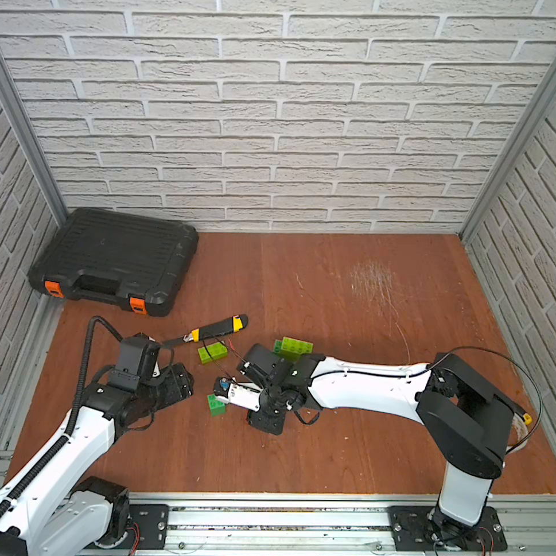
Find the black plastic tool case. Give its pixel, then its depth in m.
(102, 255), 1.079 m
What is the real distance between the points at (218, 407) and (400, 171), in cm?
77.1
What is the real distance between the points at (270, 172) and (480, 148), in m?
0.540
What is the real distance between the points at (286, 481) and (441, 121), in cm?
89.0
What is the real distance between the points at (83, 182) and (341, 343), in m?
0.809
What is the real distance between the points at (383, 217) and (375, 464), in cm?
69.7
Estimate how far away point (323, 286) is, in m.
1.110
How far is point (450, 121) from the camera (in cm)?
100.4
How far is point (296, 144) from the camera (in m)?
1.051
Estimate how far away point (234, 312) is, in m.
1.060
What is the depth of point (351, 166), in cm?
110.2
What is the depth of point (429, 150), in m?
1.067
